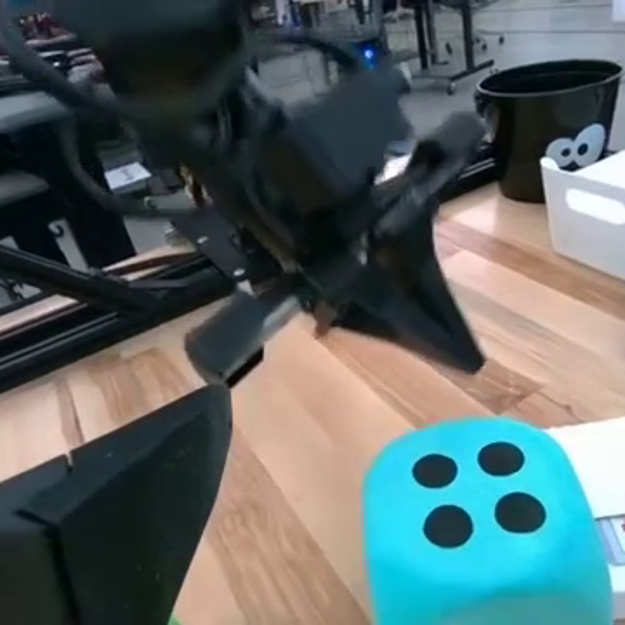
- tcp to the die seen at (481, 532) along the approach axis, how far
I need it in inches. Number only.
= 2.2
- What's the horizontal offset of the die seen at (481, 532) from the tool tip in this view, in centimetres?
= right 2.2
